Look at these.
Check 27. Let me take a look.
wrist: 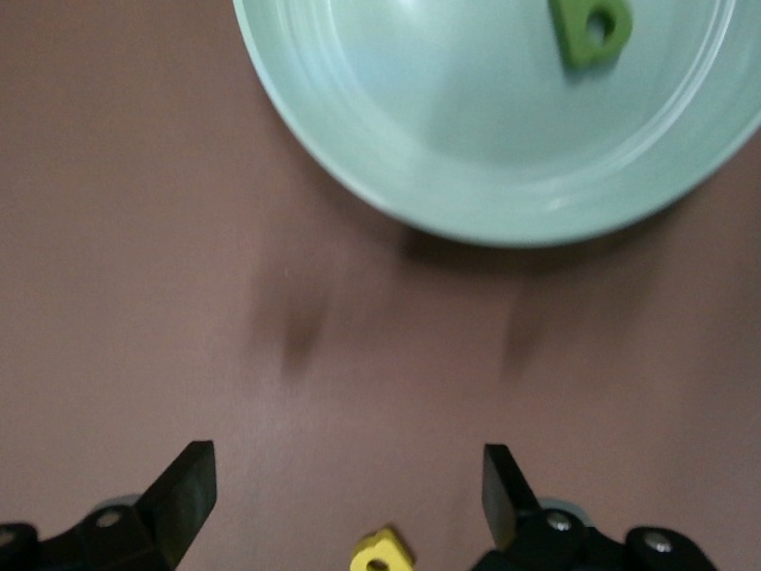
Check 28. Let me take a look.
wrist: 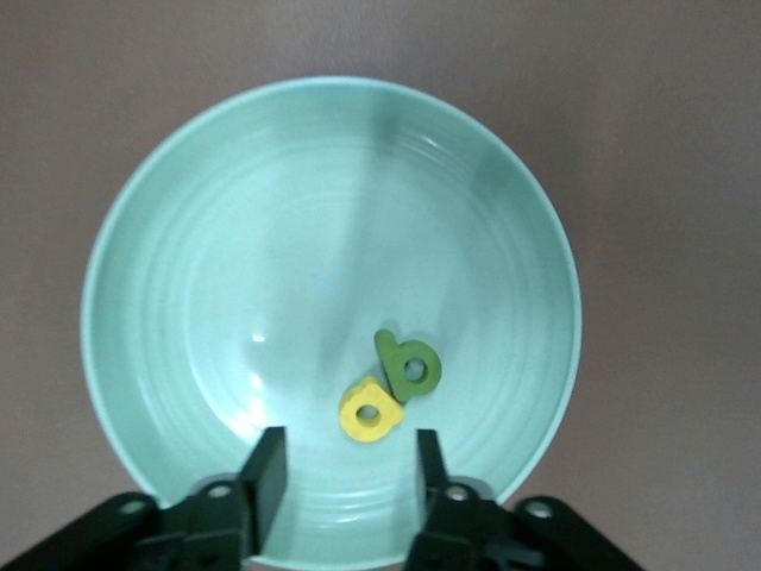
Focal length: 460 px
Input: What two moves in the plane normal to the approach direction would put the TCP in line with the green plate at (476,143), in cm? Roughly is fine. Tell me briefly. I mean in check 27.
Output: 5 cm right and 11 cm up should do it.
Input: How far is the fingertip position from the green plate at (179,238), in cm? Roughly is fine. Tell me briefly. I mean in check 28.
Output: Close to 11 cm.
